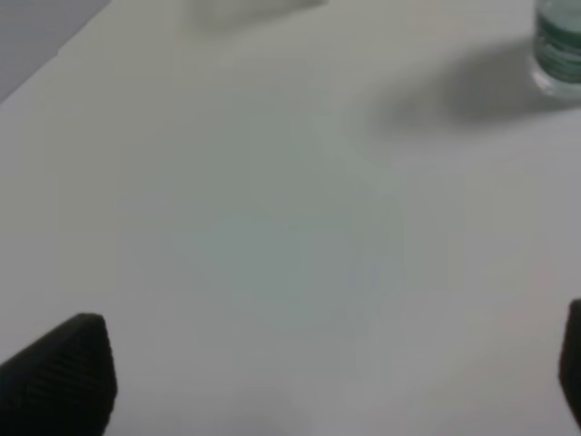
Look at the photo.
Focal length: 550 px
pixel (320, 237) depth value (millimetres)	373
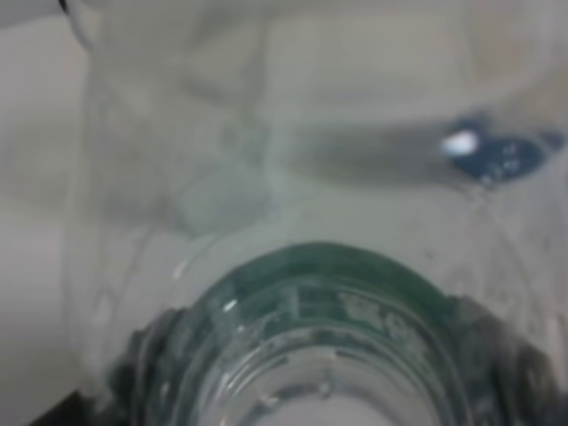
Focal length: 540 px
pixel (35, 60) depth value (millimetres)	313
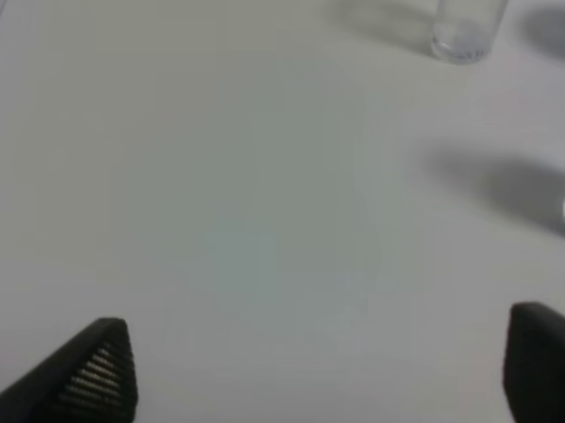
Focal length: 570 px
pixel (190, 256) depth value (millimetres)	405
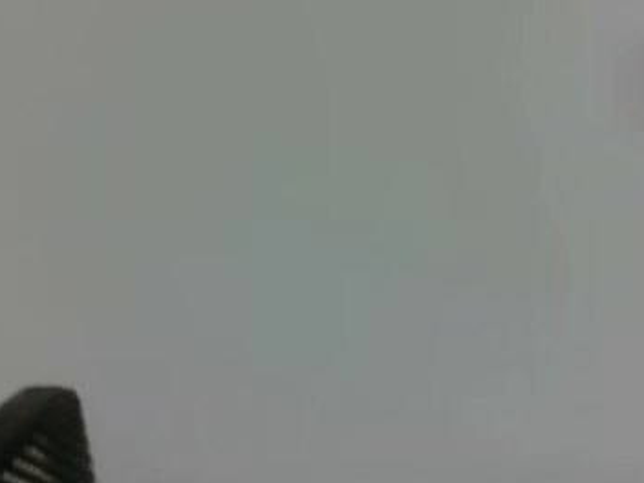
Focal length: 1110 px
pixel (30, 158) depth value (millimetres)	448
